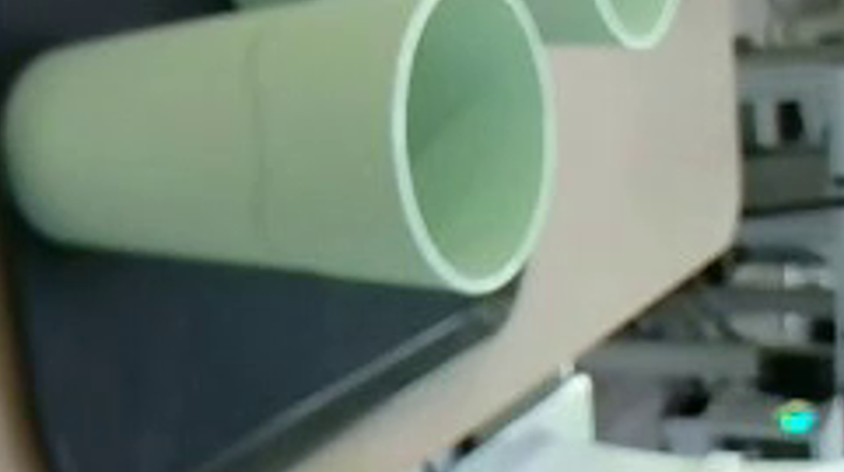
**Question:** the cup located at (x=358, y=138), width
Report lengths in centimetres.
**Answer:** about 7.1 centimetres

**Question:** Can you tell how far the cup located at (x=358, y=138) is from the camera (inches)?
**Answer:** about 12.1 inches

